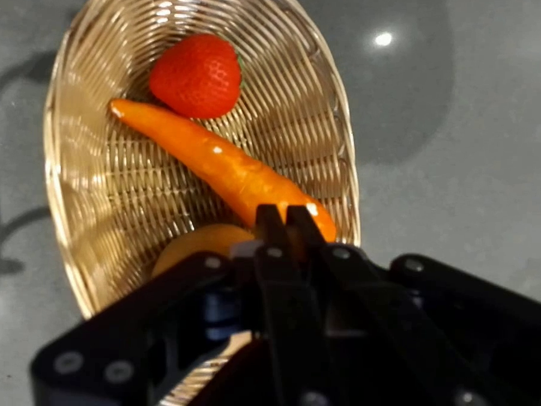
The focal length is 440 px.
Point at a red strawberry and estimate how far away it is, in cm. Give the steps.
Position in the image: (197, 76)
Endpoints: (149, 76), (241, 76)
Apparent size = 241 - 149 = 92 px
Actual size: about 4.7 cm
Distance = focal length * actual size / apparent size = 440 * 4.7 / 92 = 22.5 cm
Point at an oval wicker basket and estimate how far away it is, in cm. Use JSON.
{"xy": [85, 171], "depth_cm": 21.7}
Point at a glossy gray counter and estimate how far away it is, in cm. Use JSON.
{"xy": [451, 202], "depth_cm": 35.8}
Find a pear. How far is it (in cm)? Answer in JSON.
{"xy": [199, 239], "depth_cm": 22.2}
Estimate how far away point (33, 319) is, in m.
0.238
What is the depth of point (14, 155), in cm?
22.9
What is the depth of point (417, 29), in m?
0.329
